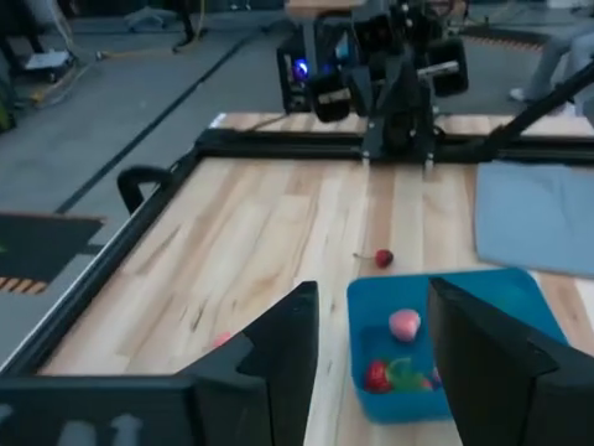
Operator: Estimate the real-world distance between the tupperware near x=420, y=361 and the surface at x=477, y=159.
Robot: 406 millimetres
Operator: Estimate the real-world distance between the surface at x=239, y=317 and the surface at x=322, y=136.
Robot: 416 millimetres
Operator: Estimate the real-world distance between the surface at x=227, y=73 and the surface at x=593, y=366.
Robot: 3648 millimetres
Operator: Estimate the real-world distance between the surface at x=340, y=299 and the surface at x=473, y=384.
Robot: 406 millimetres
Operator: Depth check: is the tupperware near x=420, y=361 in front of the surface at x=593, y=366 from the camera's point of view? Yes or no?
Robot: no
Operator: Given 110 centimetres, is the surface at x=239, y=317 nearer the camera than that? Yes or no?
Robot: yes
